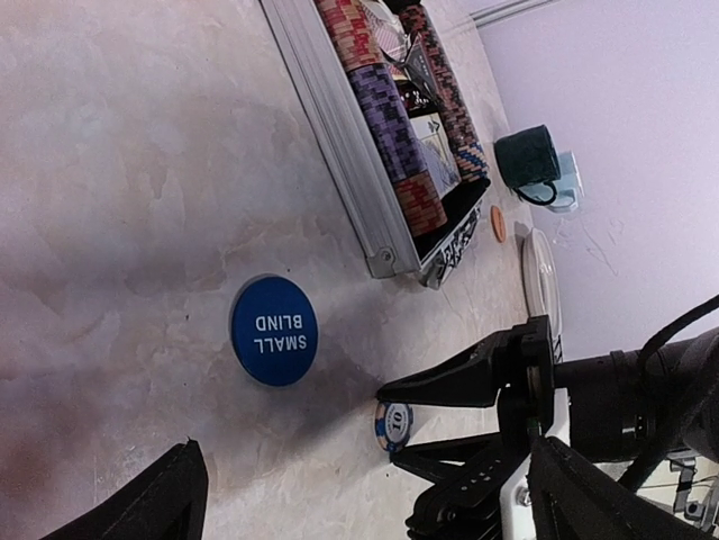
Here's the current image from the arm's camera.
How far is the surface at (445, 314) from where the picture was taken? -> Around 32.0 cm.
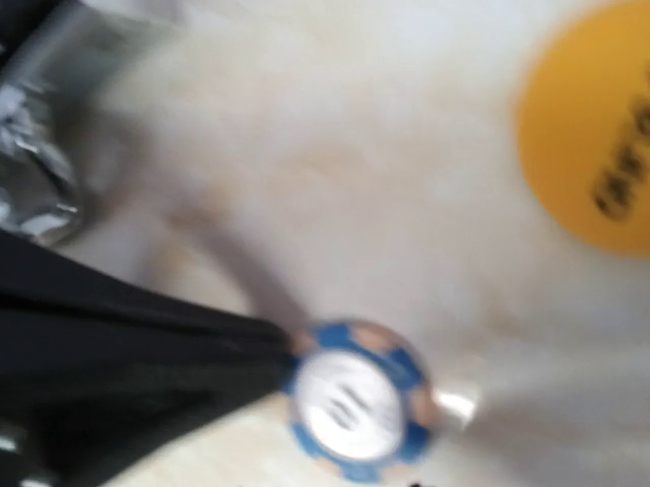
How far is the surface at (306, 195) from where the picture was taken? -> Around 12.1 cm.
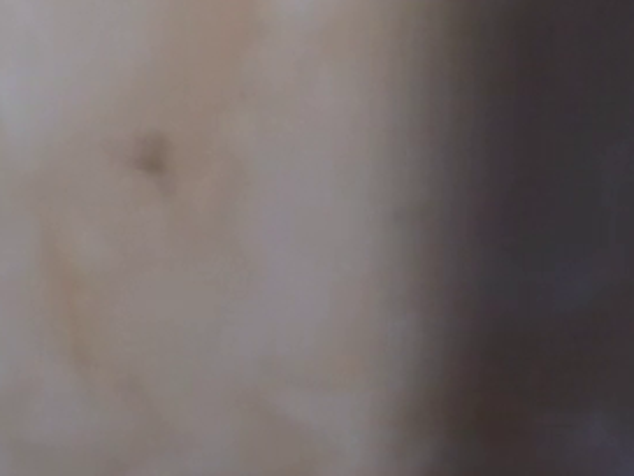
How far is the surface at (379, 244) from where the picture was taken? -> Around 8.6 cm.
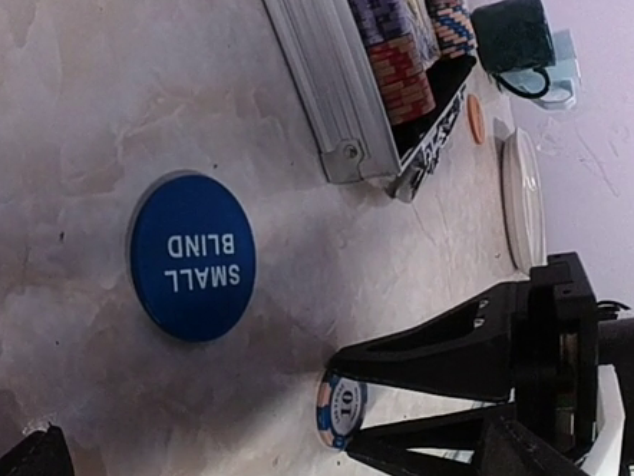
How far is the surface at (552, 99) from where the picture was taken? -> Around 56.6 cm.
